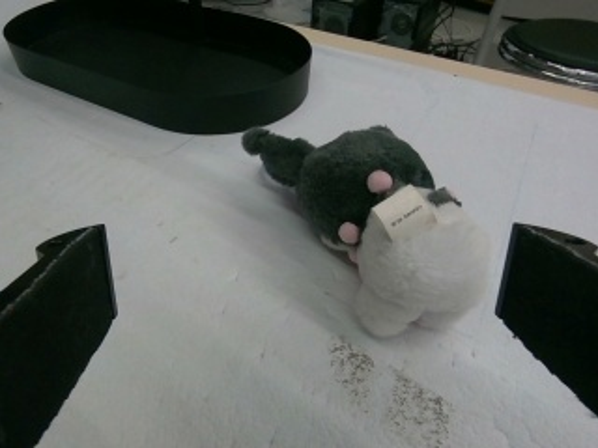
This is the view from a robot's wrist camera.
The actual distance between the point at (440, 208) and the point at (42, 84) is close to 13.4 inches.
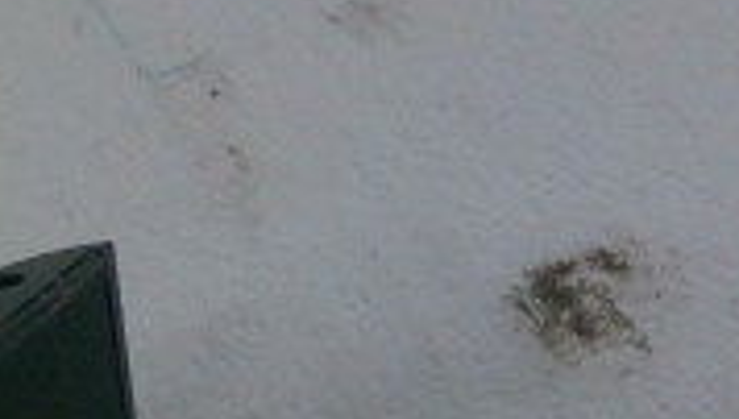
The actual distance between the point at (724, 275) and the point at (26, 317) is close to 4.4 inches.
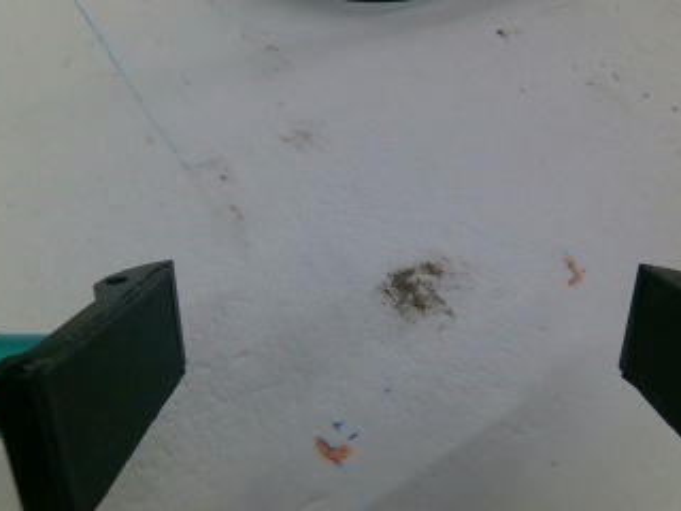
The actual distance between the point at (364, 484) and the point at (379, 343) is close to 1.5 inches.
